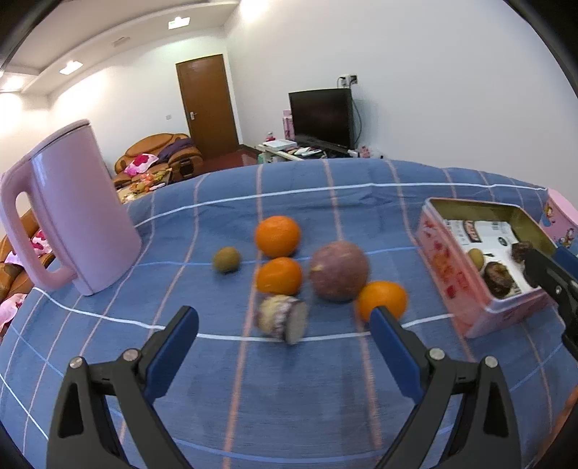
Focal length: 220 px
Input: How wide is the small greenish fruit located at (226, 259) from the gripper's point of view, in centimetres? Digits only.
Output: 3.1
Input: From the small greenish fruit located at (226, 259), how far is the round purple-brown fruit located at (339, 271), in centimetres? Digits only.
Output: 11.4
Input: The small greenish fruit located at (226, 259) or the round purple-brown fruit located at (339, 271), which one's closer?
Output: round purple-brown fruit
